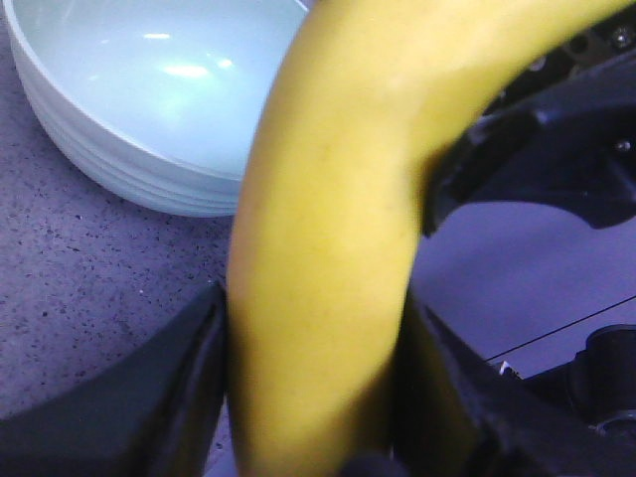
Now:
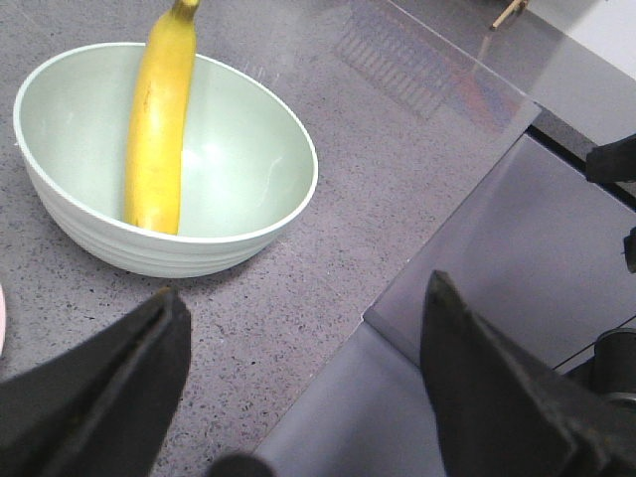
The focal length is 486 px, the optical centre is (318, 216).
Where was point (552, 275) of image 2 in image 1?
[533, 259]
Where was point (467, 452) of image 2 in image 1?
on the gripper
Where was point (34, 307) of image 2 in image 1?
[6, 228]
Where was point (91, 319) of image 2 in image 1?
[76, 251]
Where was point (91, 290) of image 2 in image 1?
[78, 216]
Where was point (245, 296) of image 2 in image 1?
hidden
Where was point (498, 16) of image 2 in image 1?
out of view
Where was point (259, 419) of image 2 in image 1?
hidden
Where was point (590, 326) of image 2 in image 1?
[560, 313]
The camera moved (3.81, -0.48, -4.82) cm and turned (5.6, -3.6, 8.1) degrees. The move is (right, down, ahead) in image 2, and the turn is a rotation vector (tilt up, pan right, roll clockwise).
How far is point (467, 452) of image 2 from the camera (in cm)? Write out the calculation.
Match in image 1: it moves with the camera, so can't triangulate
Estimated depth: about 9.3 cm
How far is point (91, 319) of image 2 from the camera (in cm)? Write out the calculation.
Match in image 1: (76, 251)
Lens distortion: small
Without the rotation = (76, 251) rotated by (-5.6, 3.6, -8.1) degrees = (120, 329)
Parallax in x = 120 - 91 = 29 px
Pixels from centre = 120 - 318 = -198 px
Depth = (focal length * move right - pixels from centre * move ahead) / parallax = (486 * 3.81 - (-198) * (-4.82)) / 29 = (1851.66 - 954.36) / 29 = 897.3 / 29 = 30.9 cm
